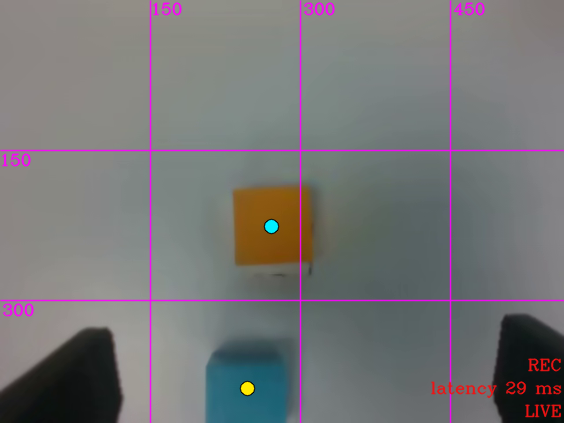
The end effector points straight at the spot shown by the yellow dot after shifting 0.017m left and 0.110m down.
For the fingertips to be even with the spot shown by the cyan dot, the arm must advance 0.152m.
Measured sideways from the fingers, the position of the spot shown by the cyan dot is 0.004m left.
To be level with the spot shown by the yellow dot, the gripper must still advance 0.115m.
